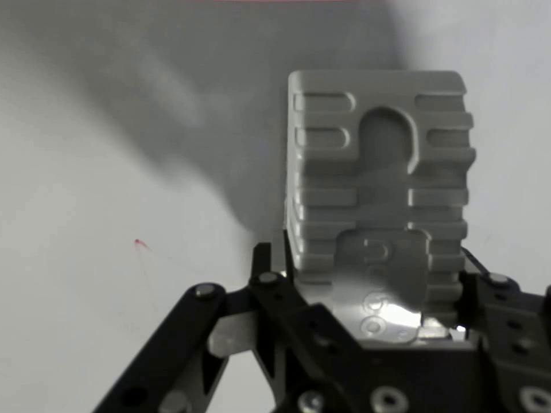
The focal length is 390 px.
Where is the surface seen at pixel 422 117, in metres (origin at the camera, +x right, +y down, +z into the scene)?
(0.044, -0.027, 0.118)

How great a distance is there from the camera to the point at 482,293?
0.384 feet

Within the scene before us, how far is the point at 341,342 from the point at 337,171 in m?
0.053

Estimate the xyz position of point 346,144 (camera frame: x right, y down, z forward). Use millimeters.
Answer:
(21, -19, 117)

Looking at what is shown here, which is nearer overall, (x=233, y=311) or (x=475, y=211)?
(x=233, y=311)

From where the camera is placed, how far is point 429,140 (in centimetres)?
11.9

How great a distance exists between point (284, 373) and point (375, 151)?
7.0cm

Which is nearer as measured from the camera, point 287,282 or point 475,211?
point 287,282

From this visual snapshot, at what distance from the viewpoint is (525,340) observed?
88 millimetres

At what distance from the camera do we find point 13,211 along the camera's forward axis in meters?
0.169

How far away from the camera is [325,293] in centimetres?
12.7

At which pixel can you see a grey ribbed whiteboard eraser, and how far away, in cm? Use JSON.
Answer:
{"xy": [379, 172], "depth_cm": 12.2}

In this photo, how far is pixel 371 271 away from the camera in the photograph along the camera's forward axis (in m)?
0.126

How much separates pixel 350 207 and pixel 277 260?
3.2cm

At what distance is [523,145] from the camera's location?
175 millimetres

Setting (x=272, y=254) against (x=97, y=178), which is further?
(x=97, y=178)

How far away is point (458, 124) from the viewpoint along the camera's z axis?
0.118 m
